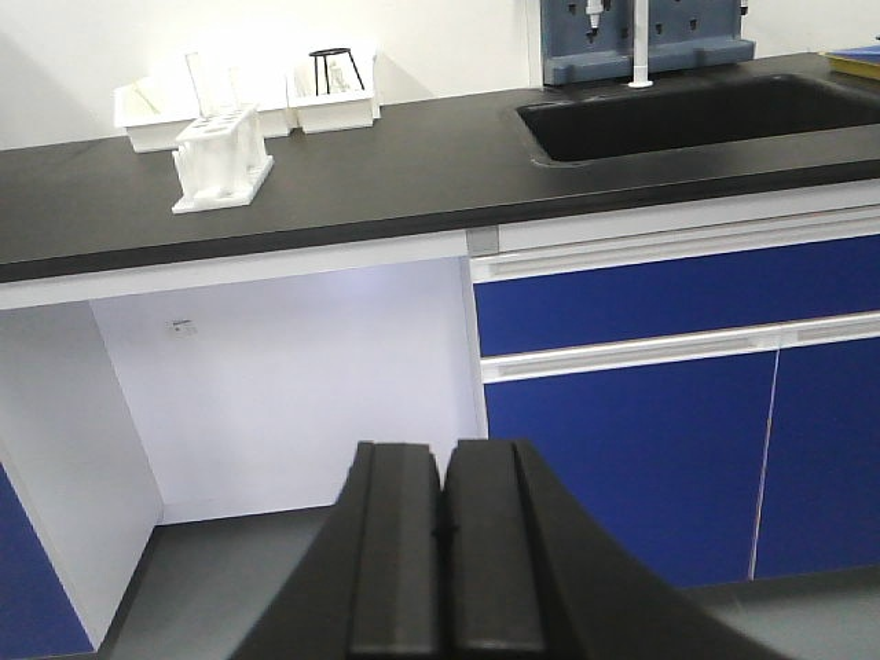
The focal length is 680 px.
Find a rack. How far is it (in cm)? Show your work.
Location: (217, 157)
Endpoints: (213, 116), (225, 208)
Size in the image = √((225 − 213)² + (208 − 116)²) = 93 px
Physical size ≈ 12.8 cm
Depth = focal length × physical size / size in the image = 680 × 12.8 / 93 = 93.6 cm
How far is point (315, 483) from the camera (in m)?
1.42
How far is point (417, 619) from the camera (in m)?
0.07
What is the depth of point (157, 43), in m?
1.38
